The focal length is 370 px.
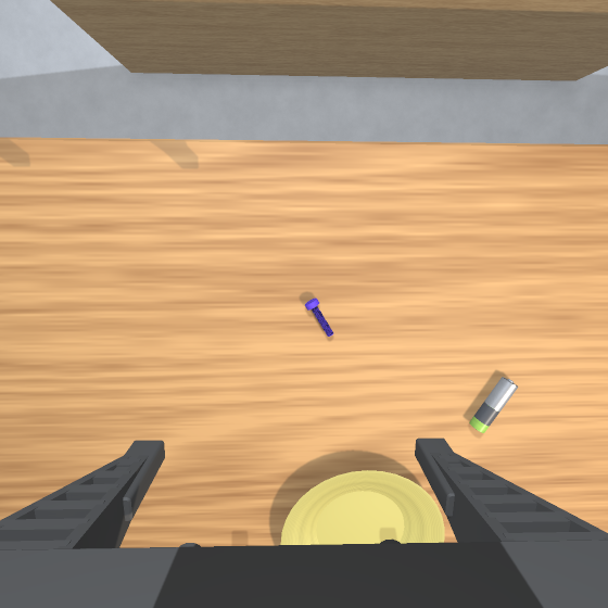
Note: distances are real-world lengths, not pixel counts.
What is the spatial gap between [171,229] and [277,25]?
64.6 cm

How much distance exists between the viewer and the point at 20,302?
0.295 m

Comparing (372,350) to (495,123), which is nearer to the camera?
(372,350)

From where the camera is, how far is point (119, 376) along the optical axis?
31.3 centimetres

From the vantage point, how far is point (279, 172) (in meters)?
0.279

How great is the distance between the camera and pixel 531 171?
0.939 ft

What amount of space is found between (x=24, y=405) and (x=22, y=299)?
9.3 cm

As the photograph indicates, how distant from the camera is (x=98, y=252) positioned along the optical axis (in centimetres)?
28.8

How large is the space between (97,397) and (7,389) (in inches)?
2.87

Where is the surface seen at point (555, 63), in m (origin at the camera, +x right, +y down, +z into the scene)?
(0.599, -0.574, 0.893)

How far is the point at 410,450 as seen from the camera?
34.0 cm

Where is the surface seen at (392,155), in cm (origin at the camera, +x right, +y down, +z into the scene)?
(6.6, -11.1, 28.0)

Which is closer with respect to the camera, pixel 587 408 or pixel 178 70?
pixel 587 408

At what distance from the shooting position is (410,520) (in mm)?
349

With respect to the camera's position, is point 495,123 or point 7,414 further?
point 495,123

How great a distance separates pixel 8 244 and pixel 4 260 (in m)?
0.012

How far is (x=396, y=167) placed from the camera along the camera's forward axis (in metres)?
0.282
